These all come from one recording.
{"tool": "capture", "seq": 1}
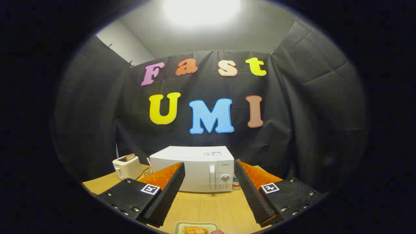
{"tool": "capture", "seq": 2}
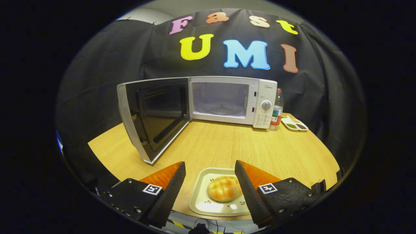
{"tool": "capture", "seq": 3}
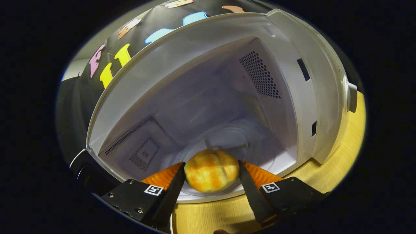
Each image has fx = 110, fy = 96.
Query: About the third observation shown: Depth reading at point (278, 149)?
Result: Close to 139 mm.
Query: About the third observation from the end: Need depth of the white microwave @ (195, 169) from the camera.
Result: Approximately 405 mm.
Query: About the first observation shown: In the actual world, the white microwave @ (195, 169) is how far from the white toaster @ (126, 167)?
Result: roughly 425 mm
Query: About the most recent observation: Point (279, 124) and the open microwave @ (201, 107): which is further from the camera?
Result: The open microwave @ (201, 107) is further.
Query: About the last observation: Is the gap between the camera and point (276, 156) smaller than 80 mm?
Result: No.
